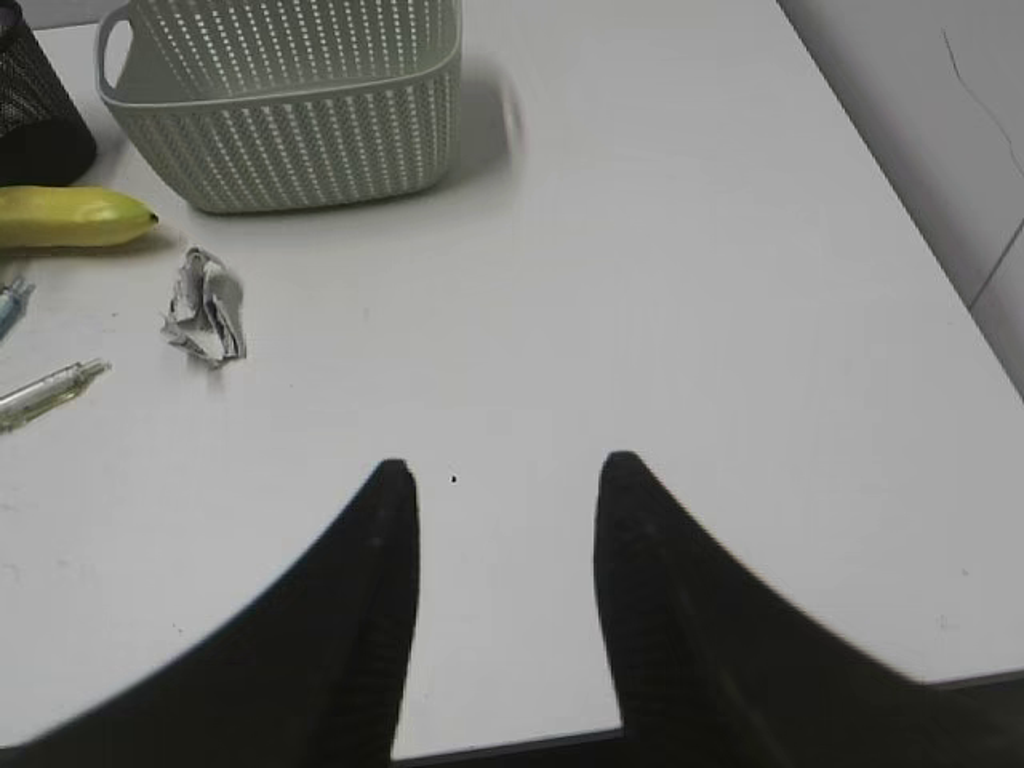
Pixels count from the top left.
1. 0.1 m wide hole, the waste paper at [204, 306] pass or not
yes
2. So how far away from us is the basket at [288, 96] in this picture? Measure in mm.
around 415 mm
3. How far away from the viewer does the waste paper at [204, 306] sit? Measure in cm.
around 43.2 cm
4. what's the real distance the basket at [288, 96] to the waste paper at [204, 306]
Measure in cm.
around 12.2 cm
